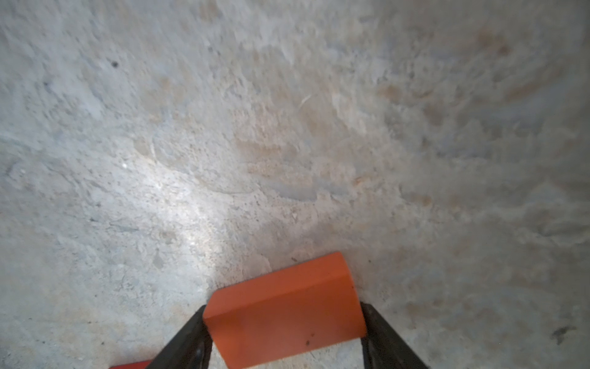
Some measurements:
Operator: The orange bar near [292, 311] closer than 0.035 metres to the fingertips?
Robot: yes
